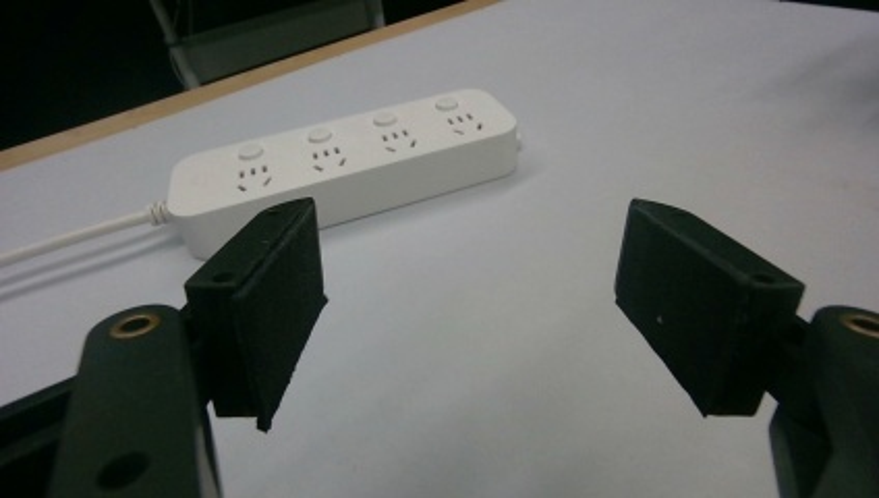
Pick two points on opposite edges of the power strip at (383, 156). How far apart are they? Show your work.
True span ≈ 21.9 cm
Opposite edges: (146, 221), (515, 121)
Apparent span = sqrt((515 - 146)^2 + (221 - 121)^2) = 382 px
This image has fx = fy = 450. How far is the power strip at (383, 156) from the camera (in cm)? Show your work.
Depth = focal length * true span / apparent span = 450 * 21.9 / 382 = 25.8 cm
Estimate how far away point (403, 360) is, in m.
0.188
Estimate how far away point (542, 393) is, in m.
0.171
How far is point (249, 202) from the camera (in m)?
0.233
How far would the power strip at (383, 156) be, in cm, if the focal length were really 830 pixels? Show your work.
Depth = focal length * true span / apparent span = 830 * 21.9 / 382 = 47.6 cm
